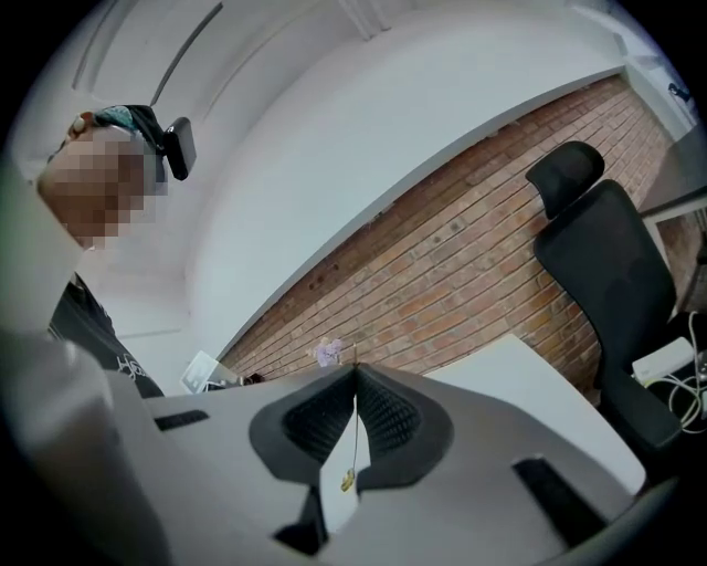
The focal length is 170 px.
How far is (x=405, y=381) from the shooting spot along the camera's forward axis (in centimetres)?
8.1

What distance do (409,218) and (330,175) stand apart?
402 millimetres

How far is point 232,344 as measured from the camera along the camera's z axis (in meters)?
1.30

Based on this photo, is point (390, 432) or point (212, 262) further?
point (212, 262)

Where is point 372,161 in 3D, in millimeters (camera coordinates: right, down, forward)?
(69, -484, 584)

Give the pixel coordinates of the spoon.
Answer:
[346,479]

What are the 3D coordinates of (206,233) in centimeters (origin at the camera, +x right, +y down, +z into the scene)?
(-166.8, -54.0, 144.9)

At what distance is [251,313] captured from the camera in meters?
0.98

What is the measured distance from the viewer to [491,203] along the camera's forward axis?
510 millimetres

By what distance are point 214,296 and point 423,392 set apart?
72.22 inches

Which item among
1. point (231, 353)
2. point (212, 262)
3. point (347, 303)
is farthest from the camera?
point (231, 353)

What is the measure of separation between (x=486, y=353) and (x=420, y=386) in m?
0.64

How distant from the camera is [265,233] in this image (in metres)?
0.89

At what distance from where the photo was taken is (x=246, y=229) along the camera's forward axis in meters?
0.99

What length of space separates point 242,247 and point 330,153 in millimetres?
838

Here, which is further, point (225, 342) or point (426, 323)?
point (225, 342)

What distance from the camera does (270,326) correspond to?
111.1 centimetres

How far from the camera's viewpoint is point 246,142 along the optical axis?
1.10 metres
